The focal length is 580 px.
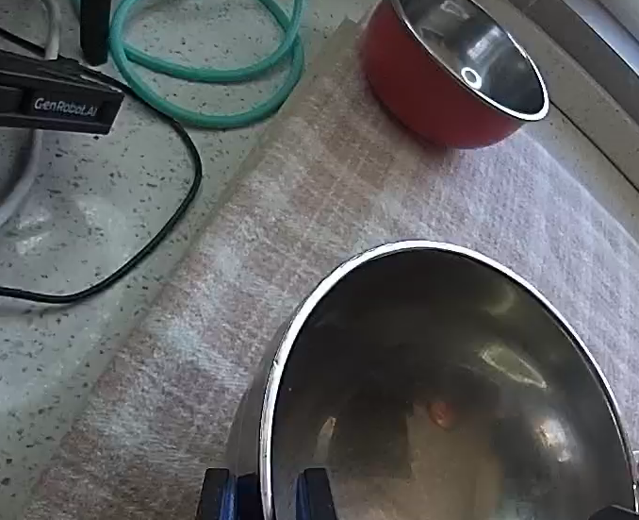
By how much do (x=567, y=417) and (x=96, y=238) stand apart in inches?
7.92

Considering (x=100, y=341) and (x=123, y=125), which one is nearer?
(x=100, y=341)

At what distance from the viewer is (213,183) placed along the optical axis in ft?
0.915

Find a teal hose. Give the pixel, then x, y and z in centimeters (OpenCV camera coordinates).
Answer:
[213, 21], at (-6.3, -15.1, 33.9)

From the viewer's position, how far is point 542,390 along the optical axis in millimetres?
194

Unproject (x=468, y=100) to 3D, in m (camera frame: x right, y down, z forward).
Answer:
(0.073, -0.079, 0.272)

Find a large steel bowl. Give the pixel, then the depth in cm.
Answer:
[458, 427], 18.8 cm

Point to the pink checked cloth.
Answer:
(562, 238)

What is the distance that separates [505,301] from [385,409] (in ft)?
0.177

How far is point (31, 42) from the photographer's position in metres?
0.262

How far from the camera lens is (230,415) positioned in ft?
0.651

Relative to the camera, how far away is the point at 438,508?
17.6 centimetres

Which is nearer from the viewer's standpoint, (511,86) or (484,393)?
(484,393)

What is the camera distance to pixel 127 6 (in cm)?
27.9

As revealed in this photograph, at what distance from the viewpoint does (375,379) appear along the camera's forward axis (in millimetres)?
176

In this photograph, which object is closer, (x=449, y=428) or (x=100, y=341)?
(x=449, y=428)

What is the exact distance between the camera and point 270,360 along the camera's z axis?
0.130 m

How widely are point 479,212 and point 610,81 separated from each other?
0.305 metres

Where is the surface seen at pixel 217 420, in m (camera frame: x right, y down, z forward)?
(-0.035, 0.056, 0.195)

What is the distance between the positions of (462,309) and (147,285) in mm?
129
